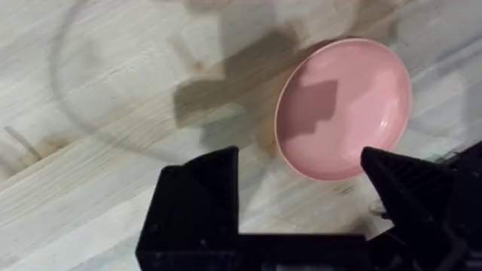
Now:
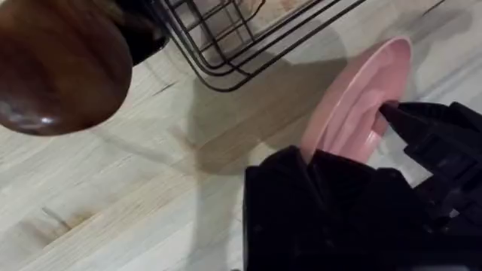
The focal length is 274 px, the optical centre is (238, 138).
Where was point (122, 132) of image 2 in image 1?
[108, 36]
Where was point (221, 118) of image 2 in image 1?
[236, 32]
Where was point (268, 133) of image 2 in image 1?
[294, 60]
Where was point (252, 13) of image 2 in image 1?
out of view
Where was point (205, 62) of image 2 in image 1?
out of view
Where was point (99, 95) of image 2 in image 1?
moved
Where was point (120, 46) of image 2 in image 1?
moved
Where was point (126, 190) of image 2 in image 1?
[111, 115]
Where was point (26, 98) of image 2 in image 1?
out of view
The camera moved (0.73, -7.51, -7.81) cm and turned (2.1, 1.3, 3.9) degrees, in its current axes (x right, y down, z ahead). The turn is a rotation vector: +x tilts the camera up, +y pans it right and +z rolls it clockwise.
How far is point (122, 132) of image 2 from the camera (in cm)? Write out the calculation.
Same point in image 1: (108, 36)
Lens distortion: small
Without the rotation = (108, 36) rotated by (-2.1, -1.3, -3.9) degrees = (96, 55)
Parallax in y = 55 - 132 = -77 px
Pixels from centre = 55 - 138 = -83 px
Depth = (focal length × move down - pixels from centre × move ahead) / parallax = (274 × (-7.51) - (-83) × (-7.81)) / (-77) = (-2057.74 - 648.23) / (-77) = -2705.97 / (-77) = 35.1 cm
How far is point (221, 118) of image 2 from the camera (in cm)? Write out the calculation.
Same point in image 1: (236, 32)
Lens distortion: small
Without the rotation = (236, 32) rotated by (-2.1, -1.3, -3.9) degrees = (223, 44)
Parallax in y = 44 - 118 = -74 px
Pixels from centre = 44 - 138 = -94 px
Depth = (focal length × move down - pixels from centre × move ahead) / parallax = (274 × (-7.51) - (-94) × (-7.81)) / (-74) = (-2057.74 - 734.14) / (-74) = -2791.88 / (-74) = 37.7 cm
